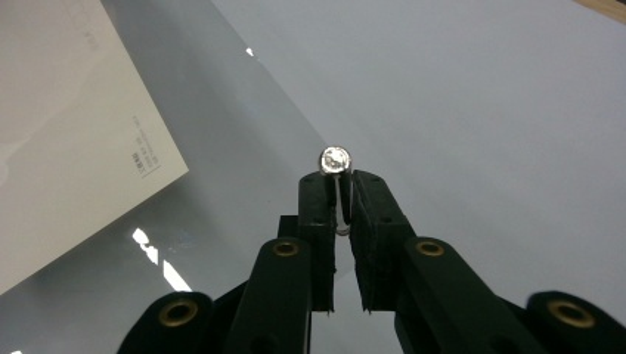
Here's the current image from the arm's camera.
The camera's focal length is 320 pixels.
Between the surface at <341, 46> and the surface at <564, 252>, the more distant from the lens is the surface at <341, 46>.
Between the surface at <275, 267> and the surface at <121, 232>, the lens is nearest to the surface at <275, 267>.
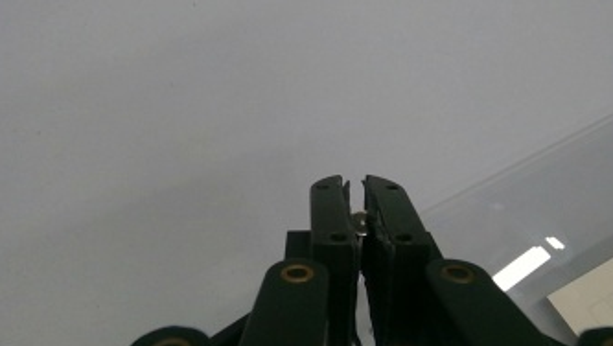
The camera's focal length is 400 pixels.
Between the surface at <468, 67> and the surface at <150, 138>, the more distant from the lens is the surface at <468, 67>.
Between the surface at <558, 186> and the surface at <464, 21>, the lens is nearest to the surface at <558, 186>.
